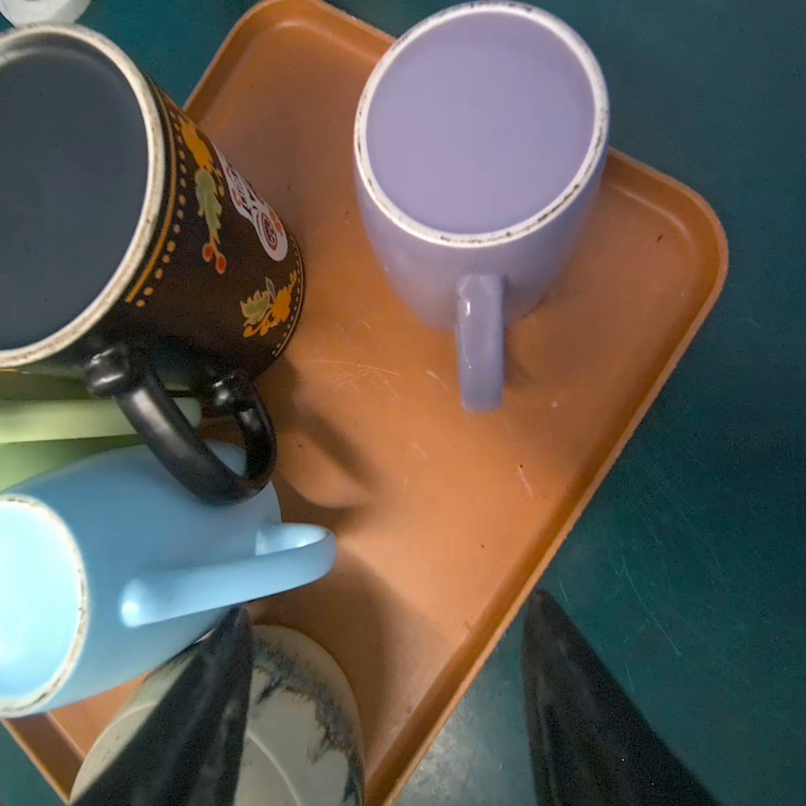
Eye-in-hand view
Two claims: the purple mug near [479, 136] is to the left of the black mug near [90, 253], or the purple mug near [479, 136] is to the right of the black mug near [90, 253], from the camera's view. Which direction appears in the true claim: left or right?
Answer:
Right
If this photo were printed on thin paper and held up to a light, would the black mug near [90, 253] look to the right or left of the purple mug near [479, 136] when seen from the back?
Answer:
Right
